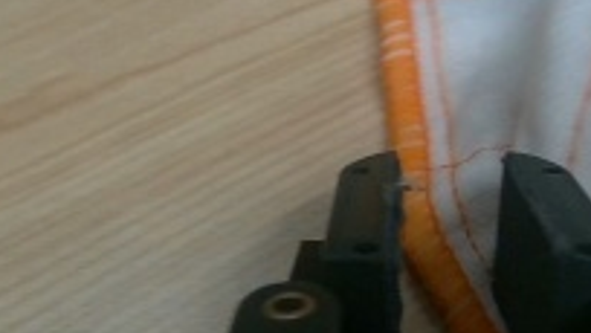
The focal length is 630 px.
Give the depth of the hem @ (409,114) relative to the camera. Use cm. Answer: approximately 12.4 cm
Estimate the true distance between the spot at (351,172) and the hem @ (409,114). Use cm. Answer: approximately 3.3 cm
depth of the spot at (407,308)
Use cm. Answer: approximately 10.7 cm
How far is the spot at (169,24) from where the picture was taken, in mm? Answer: approximately 144 mm
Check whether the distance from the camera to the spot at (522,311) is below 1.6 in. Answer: no
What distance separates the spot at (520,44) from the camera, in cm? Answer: approximately 12.1 cm
